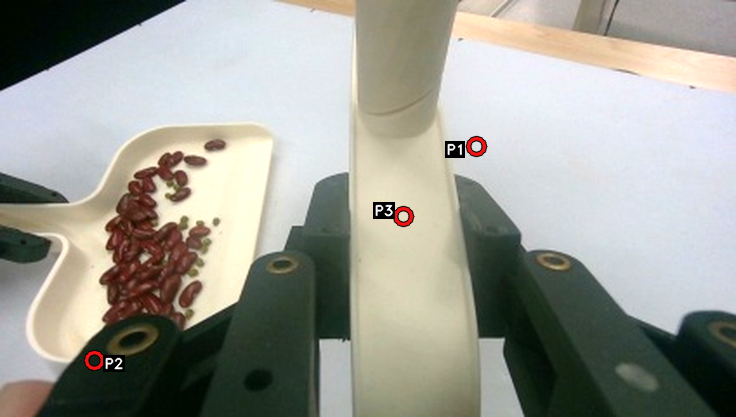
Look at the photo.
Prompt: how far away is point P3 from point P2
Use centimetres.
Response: 6

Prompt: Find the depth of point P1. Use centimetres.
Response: 28

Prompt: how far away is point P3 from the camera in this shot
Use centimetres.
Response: 9

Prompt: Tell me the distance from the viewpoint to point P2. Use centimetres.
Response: 5

